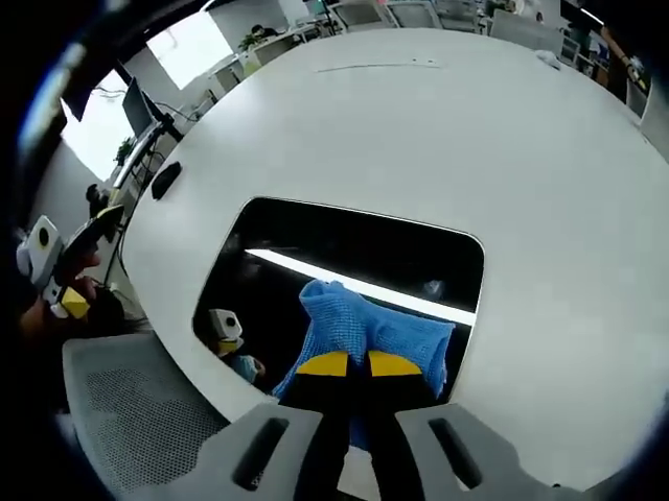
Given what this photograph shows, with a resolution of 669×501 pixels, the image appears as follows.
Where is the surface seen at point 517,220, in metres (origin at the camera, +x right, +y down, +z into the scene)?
(0.137, -0.026, 0.134)

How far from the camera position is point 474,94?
212 mm

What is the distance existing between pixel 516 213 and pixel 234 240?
0.260m

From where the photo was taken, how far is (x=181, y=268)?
8.71 inches

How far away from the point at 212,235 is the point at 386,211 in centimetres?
19.5

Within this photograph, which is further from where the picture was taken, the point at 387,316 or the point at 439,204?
the point at 439,204

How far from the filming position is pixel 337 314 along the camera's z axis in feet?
0.358

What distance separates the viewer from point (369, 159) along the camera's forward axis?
0.199 meters

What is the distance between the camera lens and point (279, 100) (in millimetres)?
342

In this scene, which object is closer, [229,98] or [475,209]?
[475,209]

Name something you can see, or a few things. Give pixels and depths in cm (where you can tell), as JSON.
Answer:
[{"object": "cloth", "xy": [366, 329], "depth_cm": 10.8}, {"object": "mirror", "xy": [354, 260]}, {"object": "white tabletop", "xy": [470, 135], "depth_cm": 18.1}, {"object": "table", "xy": [439, 135], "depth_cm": 19.1}]

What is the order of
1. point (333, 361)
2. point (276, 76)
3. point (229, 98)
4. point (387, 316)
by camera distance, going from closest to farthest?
point (333, 361) < point (387, 316) < point (276, 76) < point (229, 98)

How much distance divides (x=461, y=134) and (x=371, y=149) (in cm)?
10.1

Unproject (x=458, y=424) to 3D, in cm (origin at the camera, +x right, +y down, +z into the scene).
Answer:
(3.5, 5.4, 4.6)

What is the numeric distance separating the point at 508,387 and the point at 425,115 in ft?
0.908

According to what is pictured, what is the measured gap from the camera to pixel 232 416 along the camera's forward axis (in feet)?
0.432

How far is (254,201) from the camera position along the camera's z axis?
0.709 feet

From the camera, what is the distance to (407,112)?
22.0 centimetres
